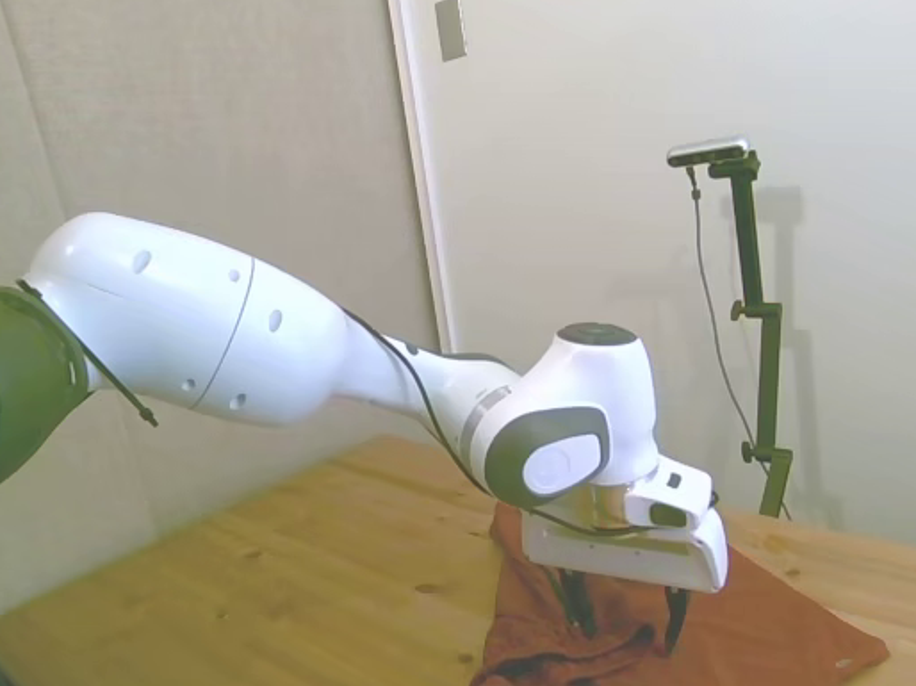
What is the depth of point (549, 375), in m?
0.574
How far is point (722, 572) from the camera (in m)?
0.622
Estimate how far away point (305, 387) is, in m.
0.459
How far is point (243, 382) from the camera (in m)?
0.436
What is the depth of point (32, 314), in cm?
36.8
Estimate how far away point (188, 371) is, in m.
0.426
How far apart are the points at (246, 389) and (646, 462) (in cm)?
34.2
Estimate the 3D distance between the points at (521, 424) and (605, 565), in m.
0.217
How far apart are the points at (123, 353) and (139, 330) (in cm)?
1.7
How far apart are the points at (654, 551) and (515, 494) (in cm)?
17.4
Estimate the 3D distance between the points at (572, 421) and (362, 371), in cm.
17.8
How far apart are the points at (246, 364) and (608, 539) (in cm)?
39.1
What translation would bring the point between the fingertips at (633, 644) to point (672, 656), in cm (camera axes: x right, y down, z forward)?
3.2, 0.0, -3.1
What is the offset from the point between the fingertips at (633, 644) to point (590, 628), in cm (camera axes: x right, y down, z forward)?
-4.3, -1.5, 0.4
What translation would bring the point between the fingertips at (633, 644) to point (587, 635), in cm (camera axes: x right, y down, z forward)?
-4.6, -0.6, 0.8
